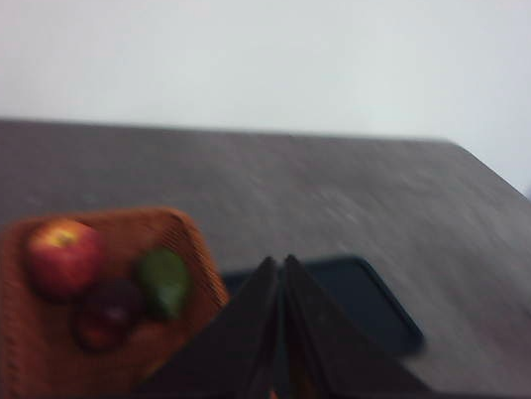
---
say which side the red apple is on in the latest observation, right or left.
left

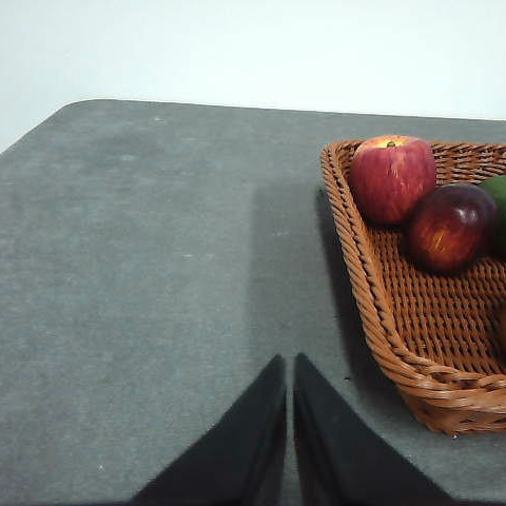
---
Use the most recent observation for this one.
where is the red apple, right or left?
right

